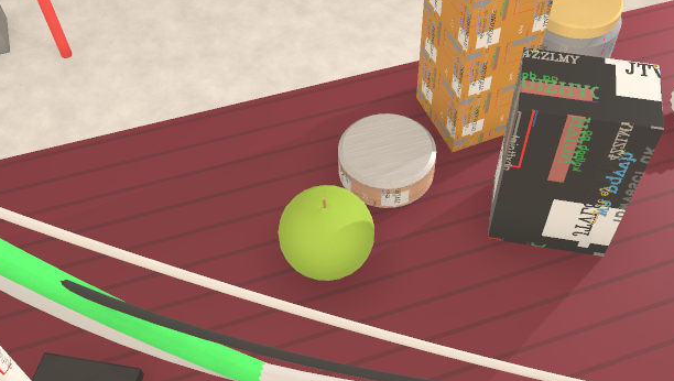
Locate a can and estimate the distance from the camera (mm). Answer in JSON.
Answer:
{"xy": [387, 160], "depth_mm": 631}

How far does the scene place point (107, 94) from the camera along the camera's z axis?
1897 mm

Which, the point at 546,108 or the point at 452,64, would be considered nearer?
the point at 546,108

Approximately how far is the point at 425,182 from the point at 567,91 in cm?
16.5

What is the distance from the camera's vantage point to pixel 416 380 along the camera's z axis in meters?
0.34

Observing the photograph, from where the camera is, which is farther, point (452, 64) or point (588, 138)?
point (452, 64)

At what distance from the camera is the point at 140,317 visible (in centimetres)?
33.4

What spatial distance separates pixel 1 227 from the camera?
644 millimetres

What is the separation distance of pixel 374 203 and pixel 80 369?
0.26 metres

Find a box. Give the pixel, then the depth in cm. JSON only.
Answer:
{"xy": [574, 149], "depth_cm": 51.5}

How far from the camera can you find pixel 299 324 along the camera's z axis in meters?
0.58

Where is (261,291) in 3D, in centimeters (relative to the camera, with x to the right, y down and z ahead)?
(-6.0, 8.0, 59.8)

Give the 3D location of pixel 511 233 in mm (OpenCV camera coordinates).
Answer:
(144, 36, 608)

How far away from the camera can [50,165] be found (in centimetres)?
68.4

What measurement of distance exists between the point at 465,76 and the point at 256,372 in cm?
33.6

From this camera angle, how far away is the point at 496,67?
612 mm

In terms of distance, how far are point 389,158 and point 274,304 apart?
0.35 meters

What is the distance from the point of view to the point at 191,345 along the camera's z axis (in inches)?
13.75
